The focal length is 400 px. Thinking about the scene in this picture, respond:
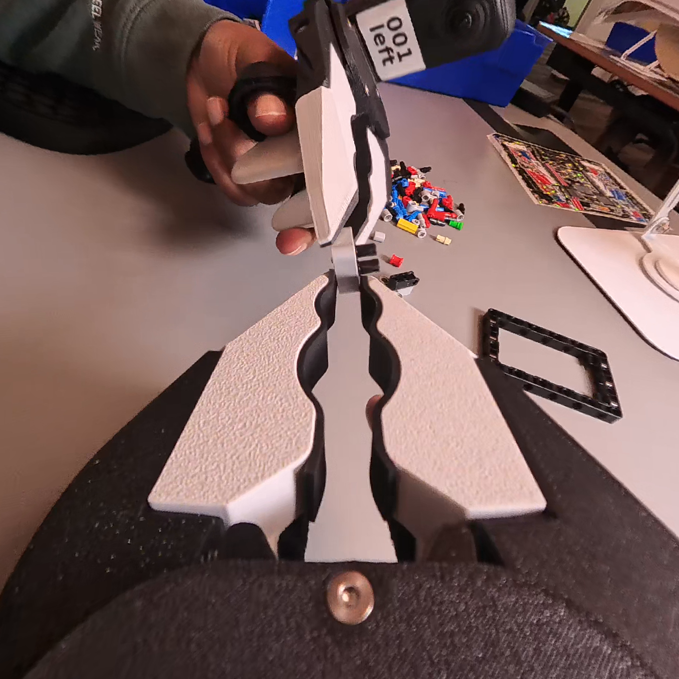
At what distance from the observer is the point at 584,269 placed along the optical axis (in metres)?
0.356

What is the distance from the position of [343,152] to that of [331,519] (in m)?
0.149

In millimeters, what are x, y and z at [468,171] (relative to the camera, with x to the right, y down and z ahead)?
(146, -189, 434)

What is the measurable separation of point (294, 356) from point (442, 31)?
21.4 centimetres

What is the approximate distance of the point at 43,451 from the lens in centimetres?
16.4

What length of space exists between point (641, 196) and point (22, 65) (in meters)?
0.692

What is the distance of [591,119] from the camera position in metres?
3.088

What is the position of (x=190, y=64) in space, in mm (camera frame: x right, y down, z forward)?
(-93, -175, 247)

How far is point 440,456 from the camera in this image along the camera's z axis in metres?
0.072

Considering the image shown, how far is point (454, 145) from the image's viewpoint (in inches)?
18.54

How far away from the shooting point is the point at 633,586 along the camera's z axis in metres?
0.055

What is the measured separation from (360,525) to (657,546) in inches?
5.15

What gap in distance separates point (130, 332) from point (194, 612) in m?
0.182

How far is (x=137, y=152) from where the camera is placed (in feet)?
0.996

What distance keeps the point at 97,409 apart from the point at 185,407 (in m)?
0.122

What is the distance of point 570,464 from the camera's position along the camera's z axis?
0.070 metres

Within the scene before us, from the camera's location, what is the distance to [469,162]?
44.9 cm

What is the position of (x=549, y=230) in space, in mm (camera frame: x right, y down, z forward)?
(213, -111, 392)
